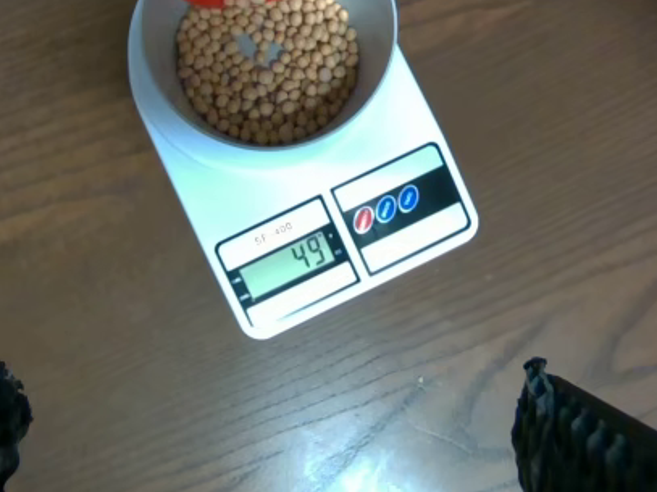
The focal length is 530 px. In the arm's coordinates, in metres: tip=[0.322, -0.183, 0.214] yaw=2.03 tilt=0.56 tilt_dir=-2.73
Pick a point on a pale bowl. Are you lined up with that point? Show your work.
Pale bowl: pixel (378, 25)
Spot straight below the gripper: (263, 315)
Offset right in the picture ≈ 0.054 m
Offset up in the picture ≈ 0.144 m
Picture right, in the arm's axes = (cos(yaw), sin(yaw)) = (cos(2.03), sin(2.03)) = (-0.443, 0.896)
Picture up, in the arm's axes = (-sin(yaw), cos(yaw)) = (-0.896, -0.443)
Move = offset right × picture right + offset up × picture up = 0.054 × (-0.443, 0.896) + 0.144 × (-0.896, -0.443) = (-0.153, -0.015) m
Goal = tip + move = (0.322, -0.183) + (-0.153, -0.015) = (0.169, -0.198) m
Distance to move = √((-0.153)² + (-0.015)²) = 0.154 m
Lined up (within 0.02 m)? 0.154 ≥ 0.02, so no
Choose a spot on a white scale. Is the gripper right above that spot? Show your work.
White scale: pixel (349, 244)
Spot straight below the gripper: (263, 315)
Offset right in the picture ≈ 0.049 m
Offset up in the picture ≈ 0.040 m
Picture right, in the arm's axes = (cos(yaw), sin(yaw)) = (cos(2.03), sin(2.03)) = (-0.443, 0.896)
Picture up, in the arm's axes = (-sin(yaw), cos(yaw)) = (-0.896, -0.443)
Move = offset right × picture right + offset up × picture up = 0.049 × (-0.443, 0.896) + 0.040 × (-0.896, -0.443) = (-0.058, 0.026) m
Goal = tip + move = (0.322, -0.183) + (-0.058, 0.026) = (0.264, -0.157) m
Distance to move = √((-0.058)² + 0.026²) = 0.064 m
Lined up (within 0.02 m)? 0.064 ≥ 0.02, so no
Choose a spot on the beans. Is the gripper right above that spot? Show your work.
Beans: pixel (270, 65)
Spot straight below the gripper: (263, 315)
Offset right in the picture ≈ 0.002 m
Offset up in the picture ≈ 0.131 m
Picture right, in the arm's axes = (cos(yaw), sin(yaw)) = (cos(2.03), sin(2.03)) = (-0.443, 0.896)
Picture up, in the arm's axes = (-sin(yaw), cos(yaw)) = (-0.896, -0.443)
Move = offset right × picture right + offset up × picture up = 0.002 × (-0.443, 0.896) + 0.131 × (-0.896, -0.443) = (-0.118, -0.056) m
Goal = tip + move = (0.322, -0.183) + (-0.118, -0.056) = (0.204, -0.239) m
Distance to move = √((-0.118)² + (-0.056)²) = 0.131 m
Lined up (within 0.02 m)? 0.131 ≥ 0.02, so no
